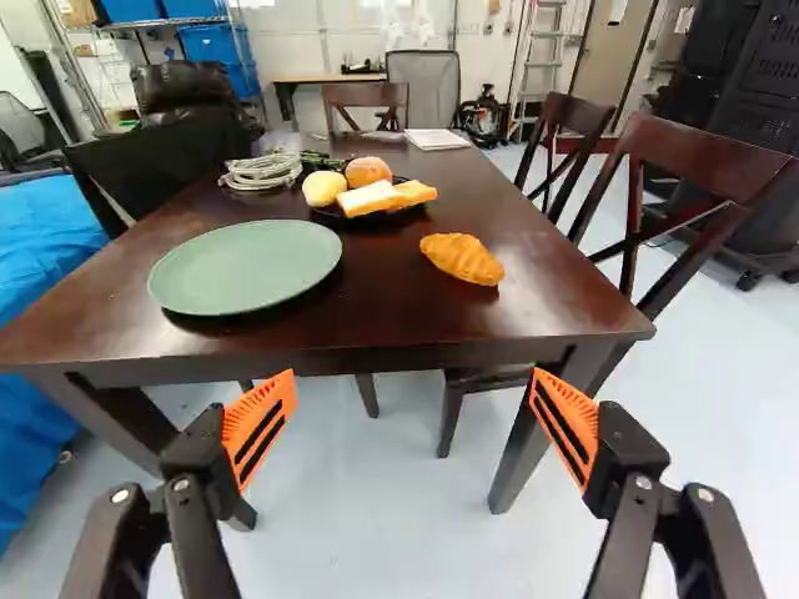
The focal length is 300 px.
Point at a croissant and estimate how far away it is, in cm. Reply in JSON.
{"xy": [463, 257], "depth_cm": 40.4}
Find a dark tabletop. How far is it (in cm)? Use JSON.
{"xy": [375, 306], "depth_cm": 37.5}
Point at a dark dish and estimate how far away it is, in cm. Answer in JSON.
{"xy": [396, 215], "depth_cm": 58.3}
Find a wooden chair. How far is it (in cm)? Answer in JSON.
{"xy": [707, 161], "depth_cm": 51.6}
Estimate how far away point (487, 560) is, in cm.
71.4
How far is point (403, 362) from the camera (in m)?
0.345
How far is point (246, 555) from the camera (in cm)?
70.8
